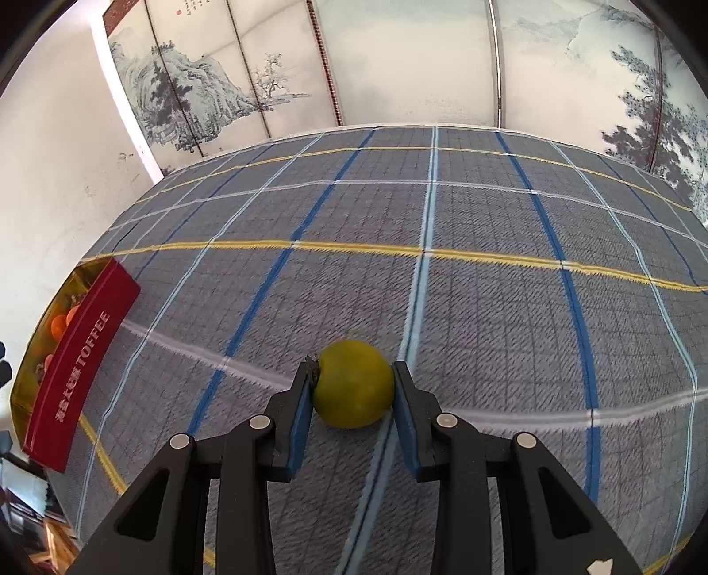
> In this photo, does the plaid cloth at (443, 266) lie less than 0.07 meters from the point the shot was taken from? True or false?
false
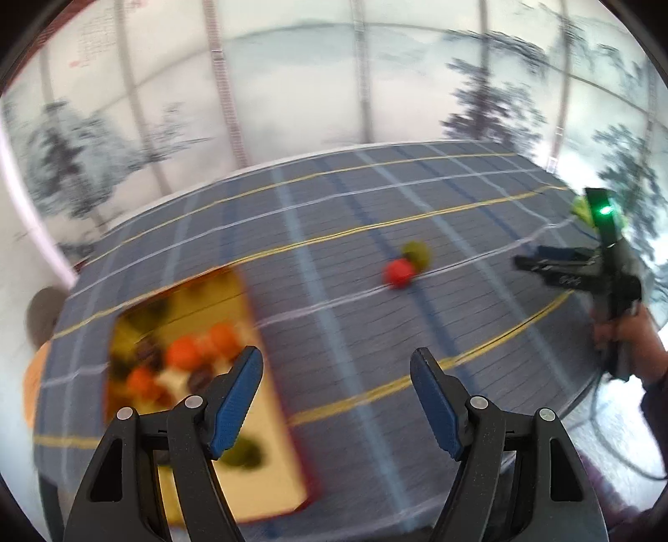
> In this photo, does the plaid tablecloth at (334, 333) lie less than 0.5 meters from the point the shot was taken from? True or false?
true
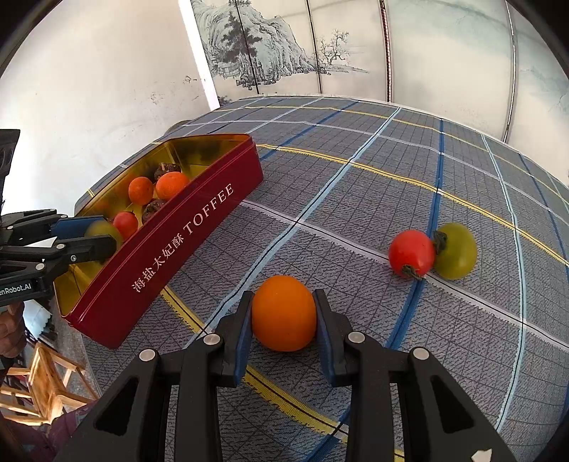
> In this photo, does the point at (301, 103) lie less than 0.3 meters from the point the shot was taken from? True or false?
false
